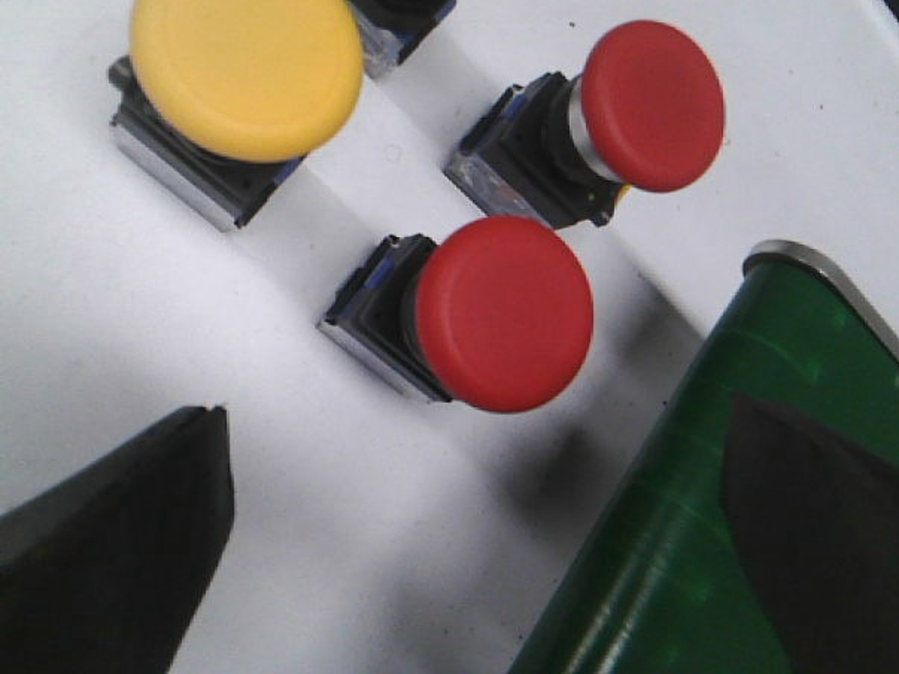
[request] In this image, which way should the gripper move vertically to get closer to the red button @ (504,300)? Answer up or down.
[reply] up
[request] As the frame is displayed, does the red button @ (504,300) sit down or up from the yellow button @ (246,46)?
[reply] down
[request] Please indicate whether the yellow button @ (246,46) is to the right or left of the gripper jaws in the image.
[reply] left
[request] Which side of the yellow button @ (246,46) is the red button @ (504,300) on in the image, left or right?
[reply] right
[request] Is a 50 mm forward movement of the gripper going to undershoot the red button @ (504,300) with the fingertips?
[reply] nope
